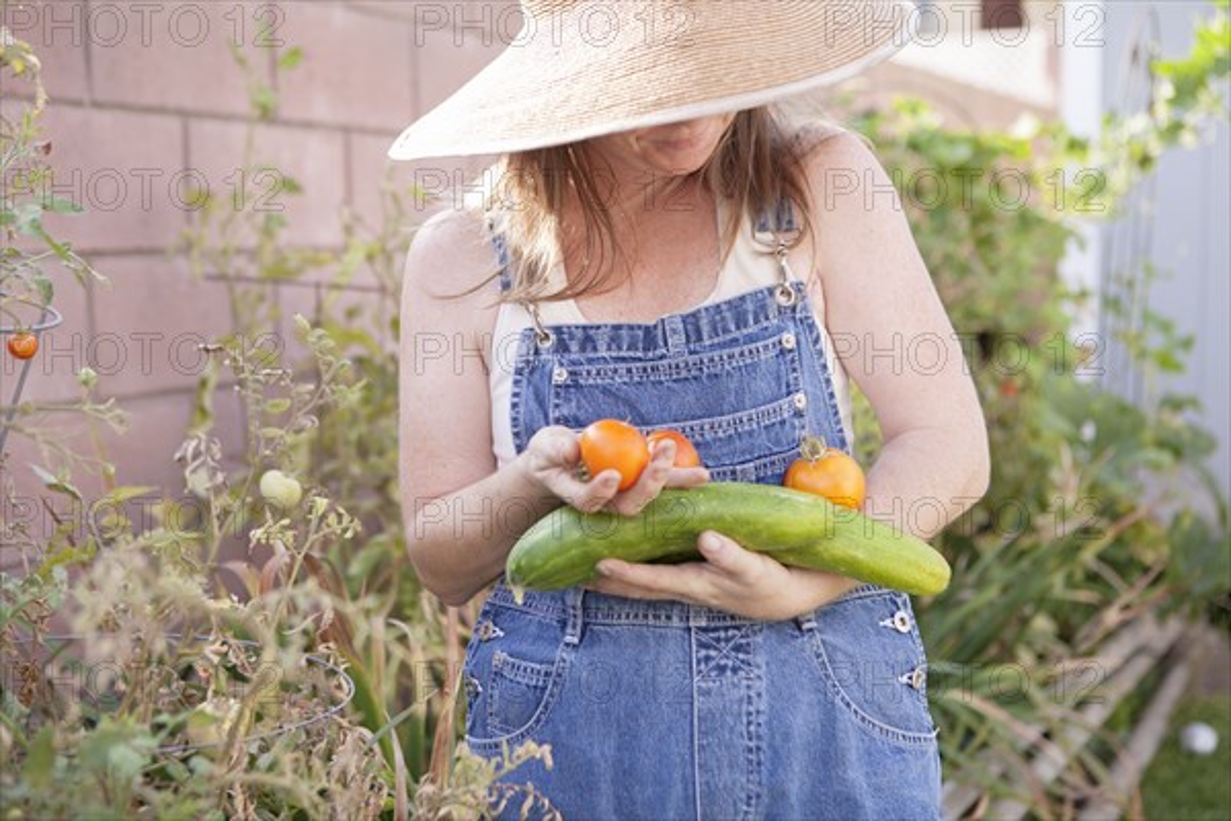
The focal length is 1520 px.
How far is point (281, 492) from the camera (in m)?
2.031
